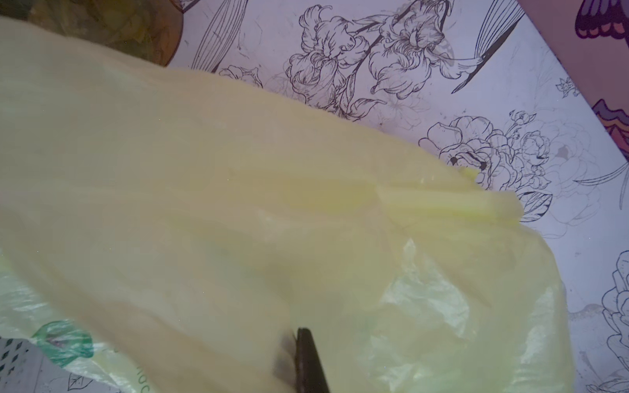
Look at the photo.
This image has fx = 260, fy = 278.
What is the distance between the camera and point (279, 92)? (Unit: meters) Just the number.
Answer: 0.281
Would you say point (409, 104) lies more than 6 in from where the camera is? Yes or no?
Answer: yes
